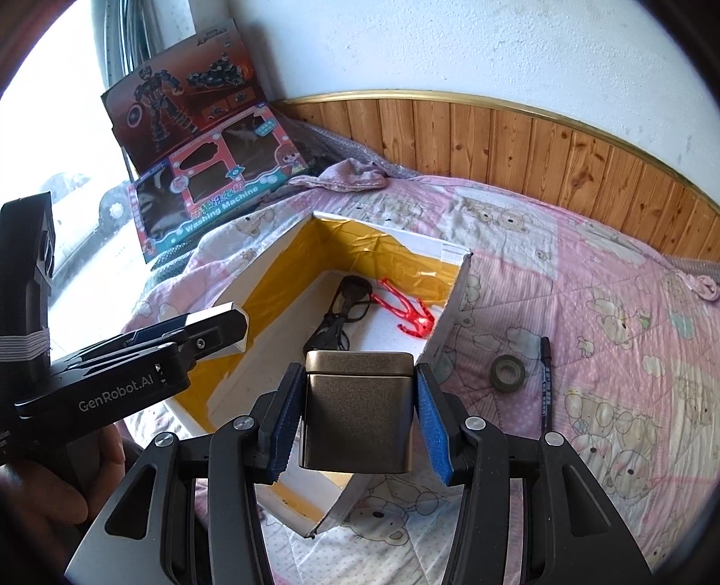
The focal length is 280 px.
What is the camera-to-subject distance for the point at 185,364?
10.1 centimetres

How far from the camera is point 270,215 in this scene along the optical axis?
0.578 m

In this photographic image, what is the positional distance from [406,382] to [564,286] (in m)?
0.425

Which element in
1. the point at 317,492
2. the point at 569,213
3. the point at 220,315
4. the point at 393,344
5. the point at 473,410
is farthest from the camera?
the point at 569,213

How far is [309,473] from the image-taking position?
0.844 feet

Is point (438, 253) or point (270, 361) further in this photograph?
point (270, 361)

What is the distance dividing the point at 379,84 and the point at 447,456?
0.718 meters

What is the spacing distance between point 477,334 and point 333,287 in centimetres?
22.5

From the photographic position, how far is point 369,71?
0.501m

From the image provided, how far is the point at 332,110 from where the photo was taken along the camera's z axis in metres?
0.629

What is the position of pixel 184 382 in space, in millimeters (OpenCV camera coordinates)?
(-68, 34, 92)

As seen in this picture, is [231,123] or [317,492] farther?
[231,123]

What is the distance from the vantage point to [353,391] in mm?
104

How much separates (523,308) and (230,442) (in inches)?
16.10

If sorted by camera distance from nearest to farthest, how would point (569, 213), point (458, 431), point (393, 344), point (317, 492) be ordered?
point (458, 431) < point (317, 492) < point (393, 344) < point (569, 213)

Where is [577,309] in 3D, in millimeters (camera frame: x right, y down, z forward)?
(350, 19, 337)

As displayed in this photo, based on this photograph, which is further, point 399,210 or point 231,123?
point 231,123

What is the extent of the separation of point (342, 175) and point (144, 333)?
0.580 m

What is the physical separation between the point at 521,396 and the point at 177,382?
340 millimetres

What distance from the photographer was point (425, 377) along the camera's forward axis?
10.1cm

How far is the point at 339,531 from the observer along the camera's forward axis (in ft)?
0.683

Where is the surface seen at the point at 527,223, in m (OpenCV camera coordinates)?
(0.356, -0.156, 0.486)

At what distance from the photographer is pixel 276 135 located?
62.5cm
